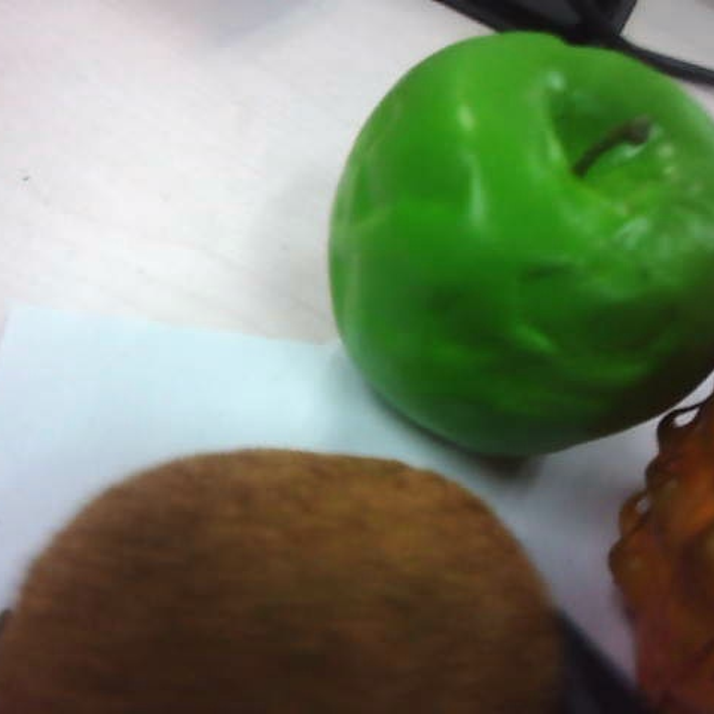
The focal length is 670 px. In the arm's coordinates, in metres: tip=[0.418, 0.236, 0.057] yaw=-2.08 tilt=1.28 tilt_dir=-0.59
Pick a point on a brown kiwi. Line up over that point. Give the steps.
Brown kiwi: pixel (271, 588)
Spot straight below the gripper: (283, 618)
Error right in the picture ≈ -0.005 m
Error up in the picture ≈ -0.004 m
Picture right, in the arm's axes = (cos(yaw), sin(yaw)) = (cos(-2.08), sin(-2.08)) = (-0.487, -0.873)
Picture up, in the arm's axes = (-sin(yaw), cos(yaw)) = (0.873, -0.487)
Move = error right · picture right + error up · picture up = -0.005 · (-0.487, -0.873) + (-0.004) · (0.873, -0.487) = (-0.001, 0.006) m
Target = tip + move = (0.418, 0.236) + (-0.001, 0.006) = (0.417, 0.242) m
Length of the move = √((-0.001)² + 0.006²) = 0.006 m
Already lined up (within 0.02 m)? 0.006 < 0.02, so yes
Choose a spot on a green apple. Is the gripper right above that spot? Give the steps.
Green apple: pixel (540, 238)
Spot straight below the gripper: (283, 618)
Error right in the picture ≈ 0.027 m
Error up in the picture ≈ 0.044 m
Picture right, in the arm's axes = (cos(yaw), sin(yaw)) = (cos(-2.08), sin(-2.08)) = (-0.487, -0.873)
Picture up, in the arm's axes = (-sin(yaw), cos(yaw)) = (0.873, -0.487)
Move = error right · picture right + error up · picture up = 0.027 · (-0.487, -0.873) + 0.044 · (0.873, -0.487) = (0.025, -0.045) m
Target = tip + move = (0.418, 0.236) + (0.025, -0.045) = (0.443, 0.191) m
Length of the move = √(0.025² + (-0.045)²) = 0.051 m
Lined up (within 0.02 m)? 0.051 ≥ 0.02, so no
